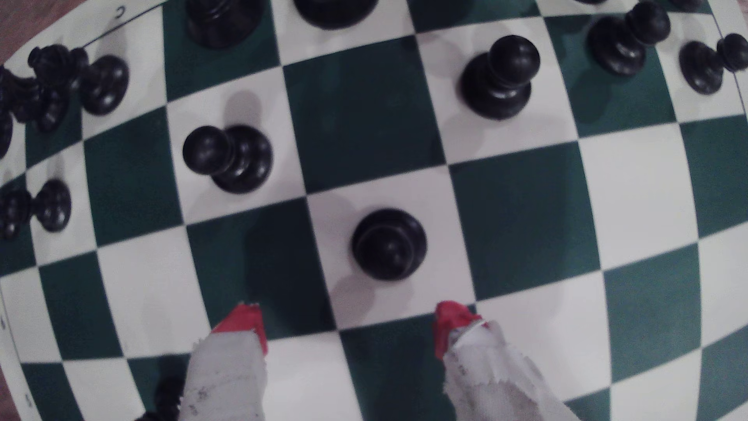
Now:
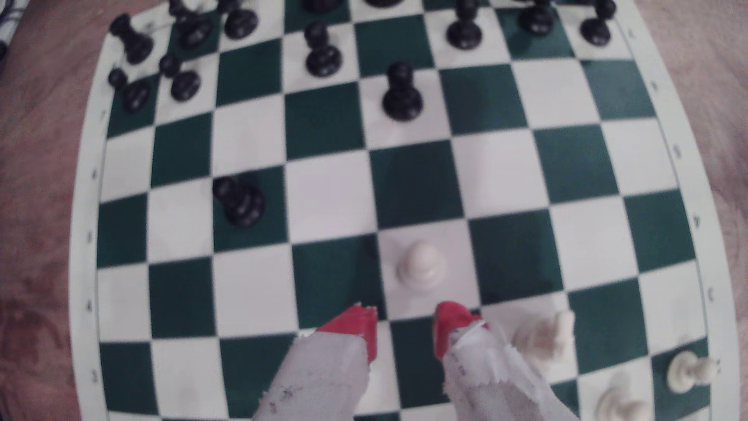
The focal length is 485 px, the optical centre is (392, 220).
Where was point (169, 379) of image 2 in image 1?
out of view
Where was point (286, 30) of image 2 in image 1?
[171, 88]
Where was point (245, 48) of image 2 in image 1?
[114, 128]
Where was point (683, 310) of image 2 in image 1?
out of view
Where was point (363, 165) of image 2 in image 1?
[335, 358]
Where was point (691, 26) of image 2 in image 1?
out of view
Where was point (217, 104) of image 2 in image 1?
[98, 240]
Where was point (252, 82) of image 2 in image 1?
[134, 199]
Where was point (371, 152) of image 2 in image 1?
[344, 337]
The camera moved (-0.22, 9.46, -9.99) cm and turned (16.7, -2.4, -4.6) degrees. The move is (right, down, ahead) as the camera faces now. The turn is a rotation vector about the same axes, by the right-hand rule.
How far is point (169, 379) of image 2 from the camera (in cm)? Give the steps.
Same point in image 1: out of view, so can't triangulate
Depth by eye ≈ 18.8 cm
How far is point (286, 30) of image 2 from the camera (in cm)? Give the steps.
Same point in image 1: (171, 88)
Lens distortion: too large to triangulate
Depth by eye ≈ 23.4 cm
